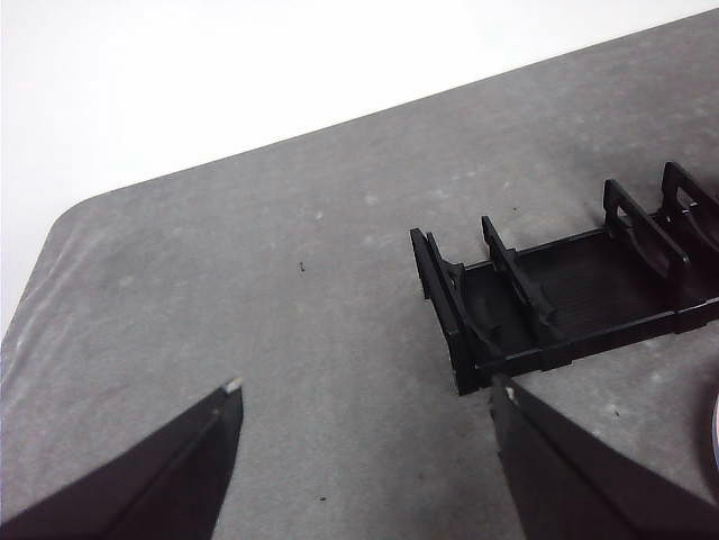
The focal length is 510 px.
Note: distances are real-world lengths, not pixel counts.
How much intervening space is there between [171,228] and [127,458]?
0.606 meters

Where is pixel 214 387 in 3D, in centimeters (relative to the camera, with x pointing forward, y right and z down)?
(45.9, -13.8, 10.5)

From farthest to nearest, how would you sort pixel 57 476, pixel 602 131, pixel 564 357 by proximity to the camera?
pixel 602 131
pixel 57 476
pixel 564 357

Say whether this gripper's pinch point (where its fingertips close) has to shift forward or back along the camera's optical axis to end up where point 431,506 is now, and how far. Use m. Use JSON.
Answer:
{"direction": "forward", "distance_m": 0.226}

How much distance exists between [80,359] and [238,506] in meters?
0.257

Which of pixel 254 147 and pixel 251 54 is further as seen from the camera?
pixel 254 147

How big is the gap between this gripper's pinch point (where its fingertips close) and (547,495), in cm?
4.6

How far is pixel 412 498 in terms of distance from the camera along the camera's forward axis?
1.165 feet

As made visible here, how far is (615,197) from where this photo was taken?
16.49 inches

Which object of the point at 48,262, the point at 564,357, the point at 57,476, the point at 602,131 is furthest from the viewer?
the point at 48,262

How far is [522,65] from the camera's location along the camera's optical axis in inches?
29.31

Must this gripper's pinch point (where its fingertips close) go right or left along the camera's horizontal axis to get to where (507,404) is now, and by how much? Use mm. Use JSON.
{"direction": "right", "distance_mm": 28}

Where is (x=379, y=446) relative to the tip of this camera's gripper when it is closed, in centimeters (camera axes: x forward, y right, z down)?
(26.4, 0.8, 10.3)

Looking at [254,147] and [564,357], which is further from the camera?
[254,147]

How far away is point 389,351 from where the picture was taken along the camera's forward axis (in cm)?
44.5

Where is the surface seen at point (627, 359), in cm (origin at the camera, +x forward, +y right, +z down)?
(39.1, 19.8, 6.8)

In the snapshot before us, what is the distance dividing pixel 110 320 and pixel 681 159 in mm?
625

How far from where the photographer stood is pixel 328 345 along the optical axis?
1.522 ft

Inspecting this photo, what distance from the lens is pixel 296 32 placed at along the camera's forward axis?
2.168 ft

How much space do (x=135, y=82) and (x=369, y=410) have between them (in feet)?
1.752

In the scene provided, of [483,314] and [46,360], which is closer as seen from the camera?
[483,314]

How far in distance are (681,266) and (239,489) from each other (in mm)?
355

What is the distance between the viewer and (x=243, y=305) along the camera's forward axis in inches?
20.64

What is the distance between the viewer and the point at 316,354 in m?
0.460

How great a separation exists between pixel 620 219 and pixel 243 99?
0.509 metres

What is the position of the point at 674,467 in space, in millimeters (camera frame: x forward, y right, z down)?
(333, 199, 128)

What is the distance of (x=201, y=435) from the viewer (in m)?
0.097
